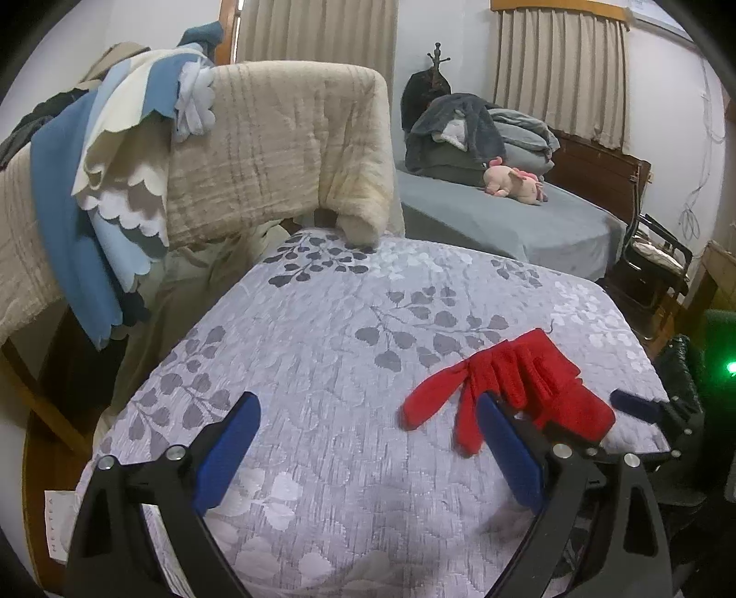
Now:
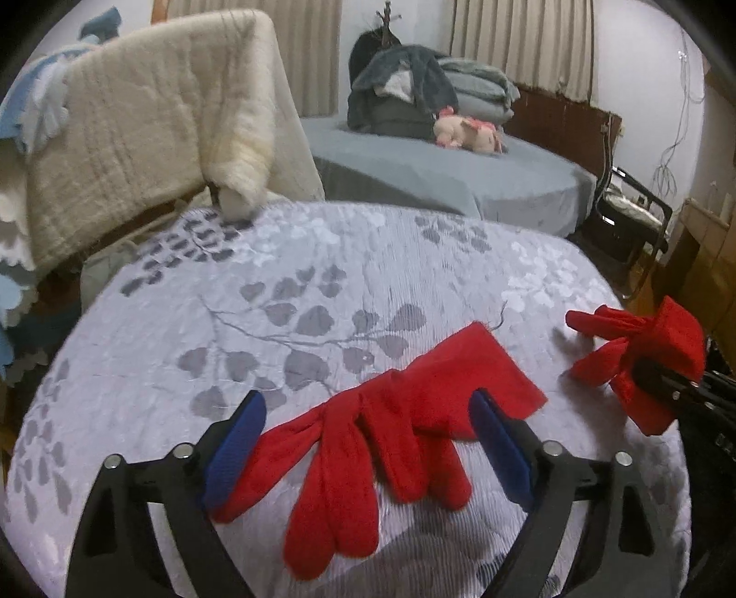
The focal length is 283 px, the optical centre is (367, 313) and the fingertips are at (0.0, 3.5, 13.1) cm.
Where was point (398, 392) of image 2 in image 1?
[510, 352]
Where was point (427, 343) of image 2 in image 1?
[511, 337]
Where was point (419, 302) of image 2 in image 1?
[503, 315]
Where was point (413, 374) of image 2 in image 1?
[514, 345]
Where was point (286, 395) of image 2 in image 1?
[439, 357]
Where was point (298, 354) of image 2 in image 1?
[440, 336]
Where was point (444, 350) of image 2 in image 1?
[522, 339]
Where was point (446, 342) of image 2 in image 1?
[523, 336]
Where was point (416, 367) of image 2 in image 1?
[512, 345]
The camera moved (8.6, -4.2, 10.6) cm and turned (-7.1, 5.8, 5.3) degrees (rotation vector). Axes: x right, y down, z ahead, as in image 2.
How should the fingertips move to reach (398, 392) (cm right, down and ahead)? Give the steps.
In image 1: (510, 352)
Lens distortion: large, but it mostly cancels out here
With the camera's turn undone = (510, 352) rotated by (7.1, -5.8, -5.3) degrees = (476, 304)
Parallax in y = 304 - 392 = -88 px
Pixels from centre = 304 - 313 = -9 px
Depth = (focal length * move down - pixels from centre * move ahead) / parallax = (283 * (-4.2) - (-9) * 10.6) / (-88) = (-1188.6 - (-95.4)) / (-88) = -1093.2 / (-88) = 12.4 cm
Right of the camera = (x - centre x) * depth / focal length = (398 - 367) * 12.4 / 283 = 1.4 cm
Down from the camera = (y - centre y) * depth / focal length = (392 - 313) * 12.4 / 283 = 3.5 cm
From the fingertips = (right, down, depth) - fingertips = (1.4, 3.5, 12.4) - (0.0, 3.5, 13.1) = (1.4, 0.0, -0.7) cm
Would the fingertips close on that exact spot? yes
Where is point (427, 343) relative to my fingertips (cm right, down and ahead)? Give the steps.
In image 1: (511, 337)
Lens distortion: small
With the camera's turn undone = (511, 337) rotated by (7.1, -5.8, -5.3) degrees = (477, 290)
Parallax in y = 290 - 343 = -53 px
Pixels from centre = 290 - 313 = -23 px
Depth = (focal length * move down - pixels from centre * move ahead) / parallax = (283 * (-4.2) - (-23) * 10.6) / (-53) = (-1188.6 - (-243.8)) / (-53) = -944.8 / (-53) = 17.8 cm
Right of the camera = (x - centre x) * depth / focal length = (427 - 367) * 17.8 / 283 = 3.8 cm
Down from the camera = (y - centre y) * depth / focal length = (343 - 313) * 17.8 / 283 = 1.9 cm
From the fingertips = (right, down, depth) - fingertips = (3.8, 1.9, 17.8) - (0.0, 3.5, 13.1) = (3.8, -1.6, 4.7) cm
Would the fingertips close on that exact spot? no
